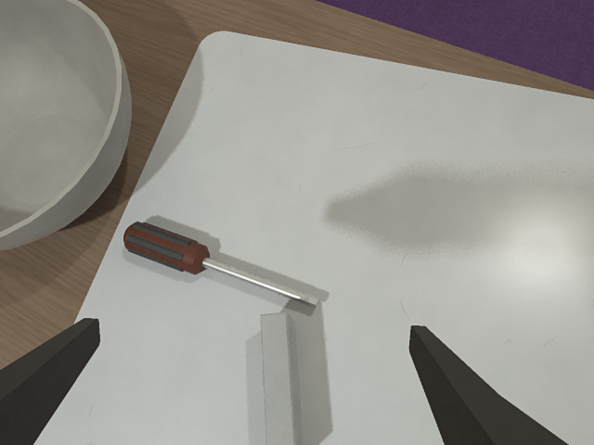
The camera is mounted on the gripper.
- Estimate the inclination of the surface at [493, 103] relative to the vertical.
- 90 deg
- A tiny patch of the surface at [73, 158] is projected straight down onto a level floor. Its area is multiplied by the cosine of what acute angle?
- 0 deg
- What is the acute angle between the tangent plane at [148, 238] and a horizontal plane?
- 8 deg
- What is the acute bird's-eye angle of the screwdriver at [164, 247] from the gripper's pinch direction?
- 20 deg
